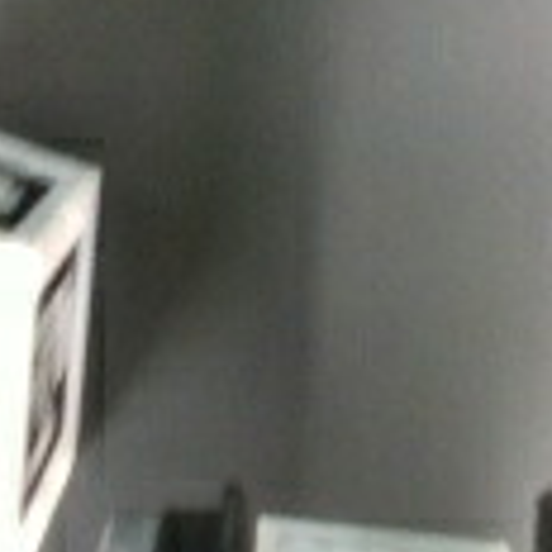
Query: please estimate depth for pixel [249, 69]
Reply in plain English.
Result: 12.0 centimeters from the camera.
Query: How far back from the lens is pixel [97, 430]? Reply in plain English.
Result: 13.1 centimeters, roughly.
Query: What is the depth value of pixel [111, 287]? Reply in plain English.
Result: 12.7 centimeters from the camera.
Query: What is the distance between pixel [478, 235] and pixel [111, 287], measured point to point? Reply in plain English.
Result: roughly 6.1 centimeters
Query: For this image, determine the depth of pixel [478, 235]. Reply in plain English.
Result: That's 12.3 centimeters.
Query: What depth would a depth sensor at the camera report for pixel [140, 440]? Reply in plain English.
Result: It's about 13.2 centimeters away.
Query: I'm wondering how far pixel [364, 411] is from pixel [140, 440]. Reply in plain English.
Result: Somewhere around 3.8 centimeters.
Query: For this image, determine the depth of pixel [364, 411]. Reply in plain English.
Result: 13.0 centimeters, roughly.
